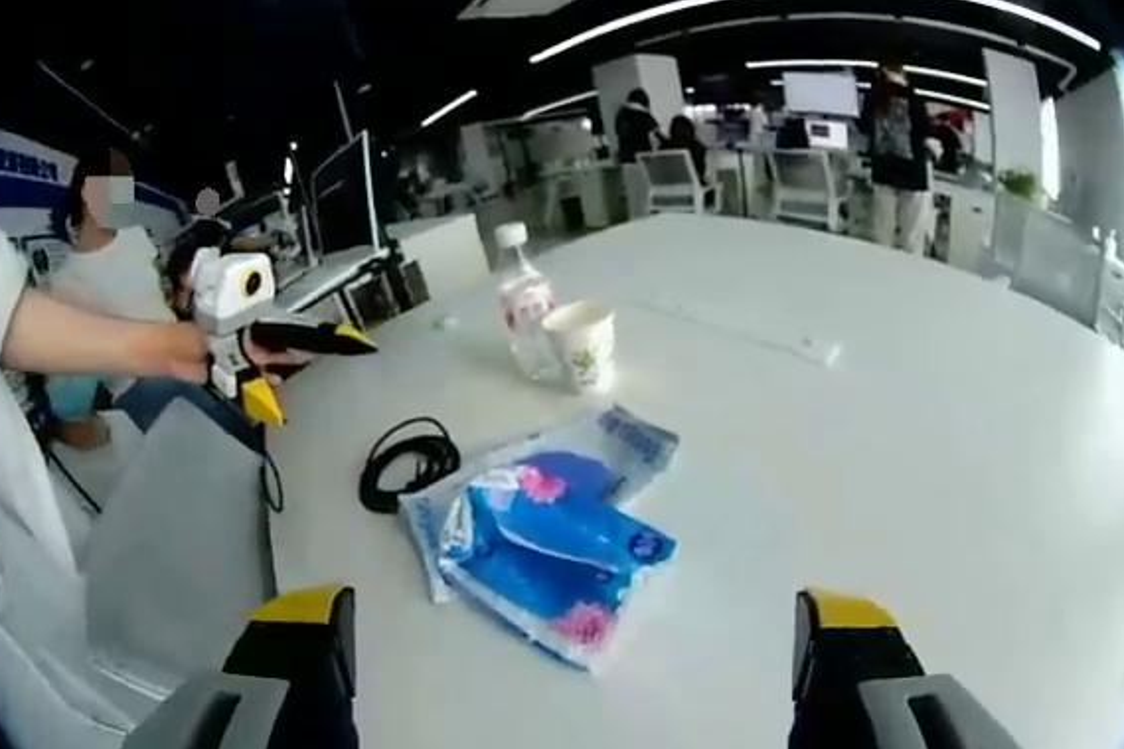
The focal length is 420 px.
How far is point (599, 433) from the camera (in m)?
0.370
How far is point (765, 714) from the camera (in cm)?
16.1
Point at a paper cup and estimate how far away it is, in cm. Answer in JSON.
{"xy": [581, 329], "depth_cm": 38.5}
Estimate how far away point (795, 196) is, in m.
2.113
